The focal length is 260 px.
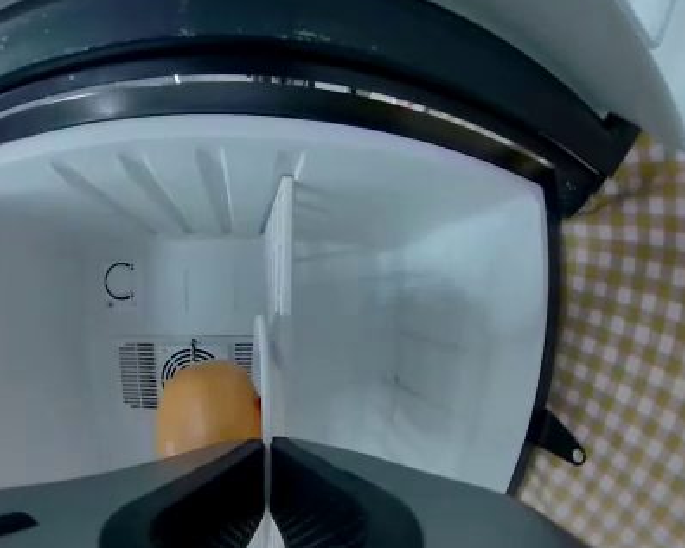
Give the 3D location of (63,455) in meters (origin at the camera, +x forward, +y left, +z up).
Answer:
(0.127, 0.275, -0.182)

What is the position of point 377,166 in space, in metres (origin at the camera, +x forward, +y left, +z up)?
(0.147, -0.021, 0.060)

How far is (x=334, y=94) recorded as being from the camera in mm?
121

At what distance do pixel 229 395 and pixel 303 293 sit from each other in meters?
0.207

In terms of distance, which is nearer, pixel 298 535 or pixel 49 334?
pixel 298 535

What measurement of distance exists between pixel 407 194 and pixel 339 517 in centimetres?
18.4

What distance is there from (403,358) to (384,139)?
263 millimetres

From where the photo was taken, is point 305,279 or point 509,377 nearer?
point 509,377

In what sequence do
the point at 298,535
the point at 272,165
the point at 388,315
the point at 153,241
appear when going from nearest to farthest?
1. the point at 298,535
2. the point at 272,165
3. the point at 153,241
4. the point at 388,315

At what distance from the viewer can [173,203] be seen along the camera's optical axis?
16.5 cm

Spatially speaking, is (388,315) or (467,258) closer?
(467,258)

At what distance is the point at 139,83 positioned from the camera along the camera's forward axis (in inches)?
3.36

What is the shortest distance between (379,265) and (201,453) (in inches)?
12.23

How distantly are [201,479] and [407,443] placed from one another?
29.8 cm

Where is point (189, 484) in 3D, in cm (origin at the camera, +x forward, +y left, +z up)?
(5.1, 4.0, -6.0)

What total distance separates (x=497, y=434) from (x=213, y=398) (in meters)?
0.217

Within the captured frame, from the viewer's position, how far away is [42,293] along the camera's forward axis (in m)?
0.142

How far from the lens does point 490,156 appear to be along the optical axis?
15.9 cm

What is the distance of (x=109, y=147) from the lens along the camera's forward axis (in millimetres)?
87

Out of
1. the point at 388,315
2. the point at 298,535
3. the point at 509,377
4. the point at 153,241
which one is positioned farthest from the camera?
the point at 388,315

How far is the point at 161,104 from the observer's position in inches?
3.58

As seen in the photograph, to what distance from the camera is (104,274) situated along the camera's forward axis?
233mm

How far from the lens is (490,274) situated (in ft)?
0.695
